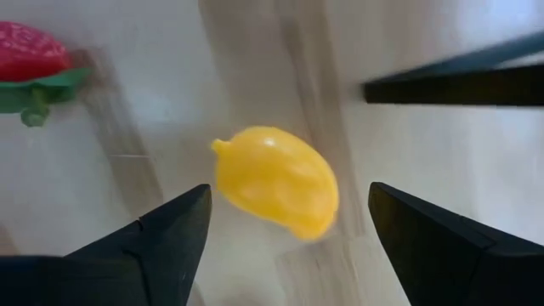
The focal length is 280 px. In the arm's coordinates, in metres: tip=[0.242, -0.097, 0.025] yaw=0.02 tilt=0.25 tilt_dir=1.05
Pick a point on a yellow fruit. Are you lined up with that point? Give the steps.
Yellow fruit: pixel (276, 191)
Where the gripper would land: (292, 192)
Gap right in the image ~ -0.007 m
Gap up in the image ~ 0.000 m
Image right, in the arm's axes = (cos(yaw), sin(yaw)) = (cos(0.02), sin(0.02)) = (1.000, 0.020)
Image up, in the arm's axes = (-sin(yaw), cos(yaw)) = (-0.020, 1.000)
Move = gap right * image right + gap up * image up = -0.007 * (1.000, 0.020) + 0.000 * (-0.020, 1.000) = (-0.007, 0.000) m
Goal = tip + move = (0.242, -0.097) + (-0.007, 0.000) = (0.235, -0.097) m
Length of the move = sqrt((-0.007)**2 + 0.000**2) = 0.007 m
Lined up (within 0.02 m)? 0.007 < 0.02, so yes
